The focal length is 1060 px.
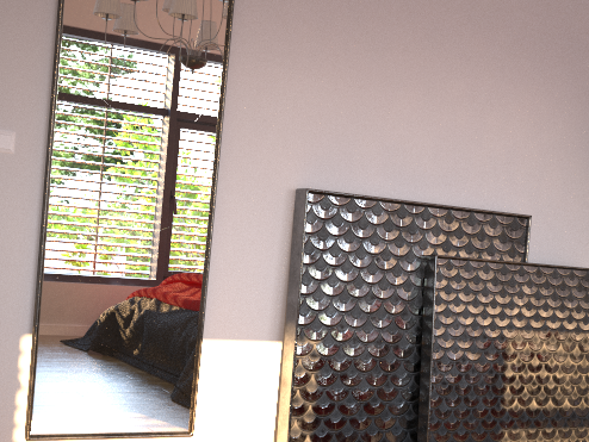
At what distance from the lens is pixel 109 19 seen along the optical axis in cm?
417

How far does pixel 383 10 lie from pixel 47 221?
5.68 ft

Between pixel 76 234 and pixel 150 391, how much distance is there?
27.8 inches

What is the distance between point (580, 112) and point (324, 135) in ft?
4.84

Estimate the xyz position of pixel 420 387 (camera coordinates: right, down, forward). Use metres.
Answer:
(0.57, 0.76, 4.75)

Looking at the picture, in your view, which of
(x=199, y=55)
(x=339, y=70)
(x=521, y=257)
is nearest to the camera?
(x=199, y=55)

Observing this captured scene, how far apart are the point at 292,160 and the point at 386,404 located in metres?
1.17

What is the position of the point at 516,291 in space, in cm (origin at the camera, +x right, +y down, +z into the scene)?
(106, 33, 497)

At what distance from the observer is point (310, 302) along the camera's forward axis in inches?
178

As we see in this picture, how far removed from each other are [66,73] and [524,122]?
7.27ft

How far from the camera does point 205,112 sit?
14.3 feet

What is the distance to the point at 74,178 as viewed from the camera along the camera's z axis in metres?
4.14

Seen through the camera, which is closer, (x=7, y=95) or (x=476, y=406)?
(x=7, y=95)

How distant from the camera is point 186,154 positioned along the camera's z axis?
4338 millimetres

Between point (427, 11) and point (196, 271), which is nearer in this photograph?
point (196, 271)

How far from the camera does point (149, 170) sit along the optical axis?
14.0 feet

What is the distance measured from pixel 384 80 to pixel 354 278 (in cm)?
89

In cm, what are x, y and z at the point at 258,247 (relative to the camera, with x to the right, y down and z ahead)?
(-15, 11, 452)

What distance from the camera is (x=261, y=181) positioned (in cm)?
451

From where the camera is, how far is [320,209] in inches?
179

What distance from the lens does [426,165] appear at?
4.89 meters

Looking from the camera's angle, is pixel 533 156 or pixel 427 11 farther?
pixel 533 156

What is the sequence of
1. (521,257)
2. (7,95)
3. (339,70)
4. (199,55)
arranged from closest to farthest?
(7,95)
(199,55)
(339,70)
(521,257)
